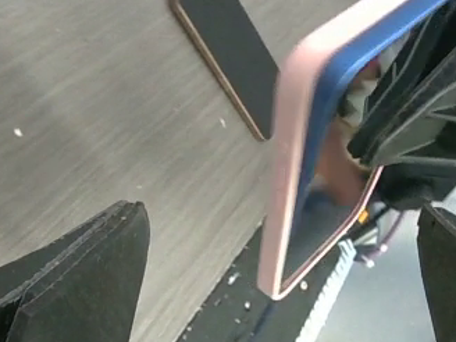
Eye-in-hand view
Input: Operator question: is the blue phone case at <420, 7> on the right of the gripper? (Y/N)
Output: Y
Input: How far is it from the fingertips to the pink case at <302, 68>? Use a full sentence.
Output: The separation between the fingertips and the pink case at <302, 68> measures 1.5 inches.
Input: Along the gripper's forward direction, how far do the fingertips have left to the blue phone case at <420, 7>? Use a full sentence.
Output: The gripper's remaining advance to be level with the blue phone case at <420, 7> is 2.5 inches.
